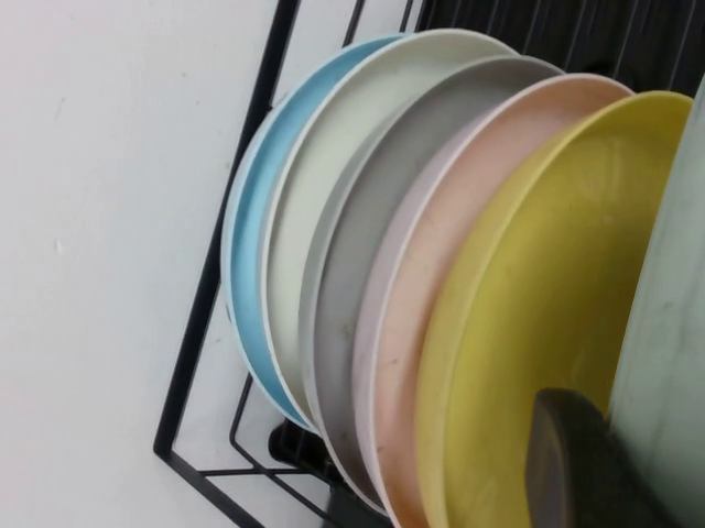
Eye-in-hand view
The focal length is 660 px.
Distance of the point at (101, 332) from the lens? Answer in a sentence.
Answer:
It's about 38.1 cm away.
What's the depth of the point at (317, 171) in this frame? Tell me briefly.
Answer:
Roughly 26.7 cm.
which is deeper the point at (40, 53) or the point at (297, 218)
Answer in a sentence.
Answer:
The point at (40, 53) is more distant.
